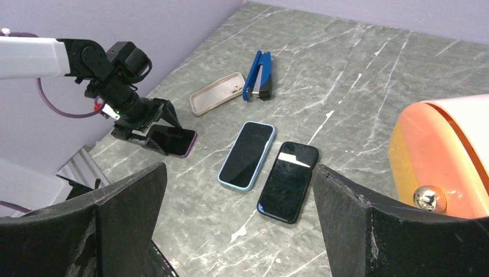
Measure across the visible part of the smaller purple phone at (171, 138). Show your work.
Physical size ≈ 6.8 cm
Opposite edges: (168, 153), (174, 127)
Apparent size = √((174 − 168)² + (153 − 127)²) = 27 px
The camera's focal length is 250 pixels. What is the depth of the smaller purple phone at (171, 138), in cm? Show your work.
Distance from the camera = focal length × physical size ÷ apparent size = 250 × 6.8 ÷ 27 = 63.0 cm
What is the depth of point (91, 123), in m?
0.701
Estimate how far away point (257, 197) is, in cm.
47.1
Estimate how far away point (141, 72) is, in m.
0.504
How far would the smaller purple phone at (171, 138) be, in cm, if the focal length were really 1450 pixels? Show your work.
Distance from the camera = focal length × physical size ÷ apparent size = 1450 × 6.8 ÷ 27 = 365.2 cm
